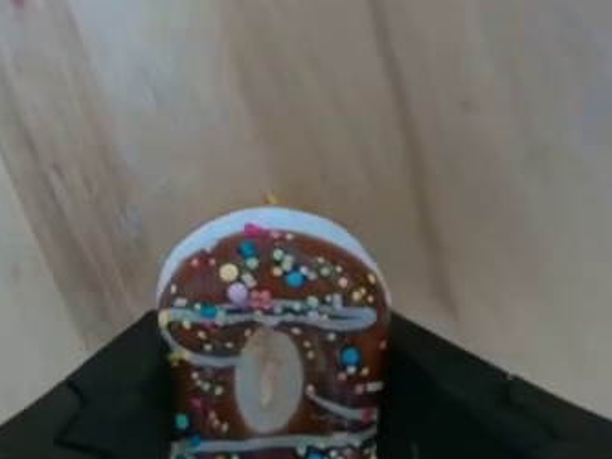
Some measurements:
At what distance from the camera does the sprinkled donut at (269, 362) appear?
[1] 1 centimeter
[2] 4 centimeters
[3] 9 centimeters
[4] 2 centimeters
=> [3] 9 centimeters
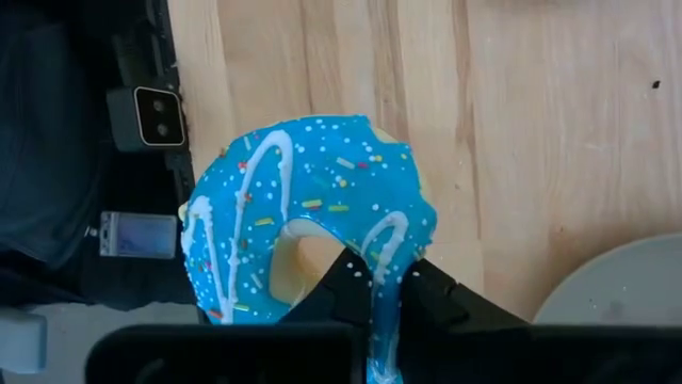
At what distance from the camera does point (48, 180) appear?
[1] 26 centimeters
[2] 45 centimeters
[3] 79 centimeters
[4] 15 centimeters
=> [2] 45 centimeters
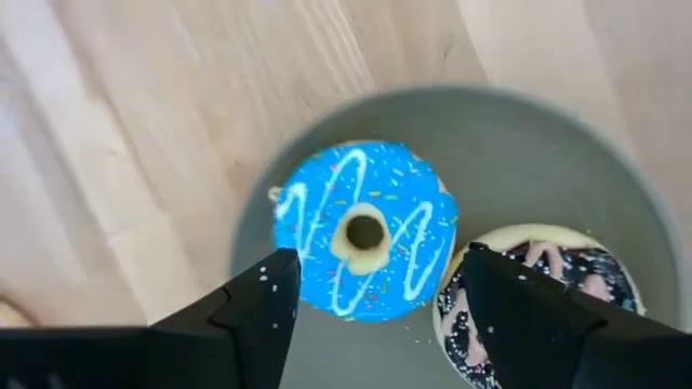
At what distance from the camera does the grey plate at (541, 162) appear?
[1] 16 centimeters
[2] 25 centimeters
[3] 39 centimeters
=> [1] 16 centimeters
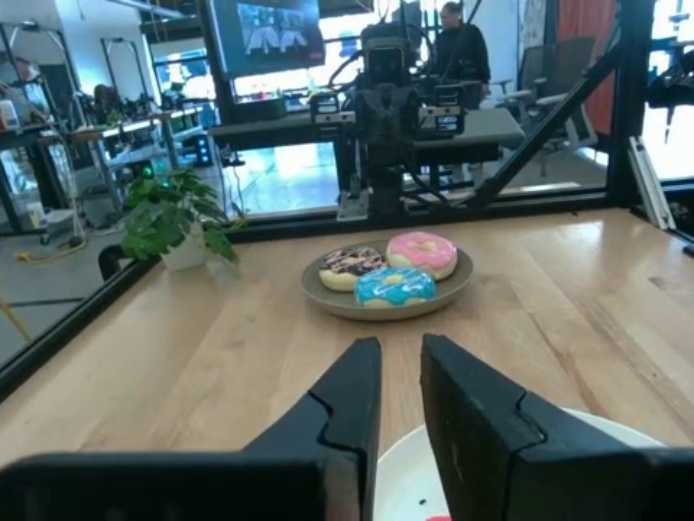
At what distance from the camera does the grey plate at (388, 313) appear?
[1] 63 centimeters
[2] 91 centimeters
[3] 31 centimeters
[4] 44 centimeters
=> [4] 44 centimeters
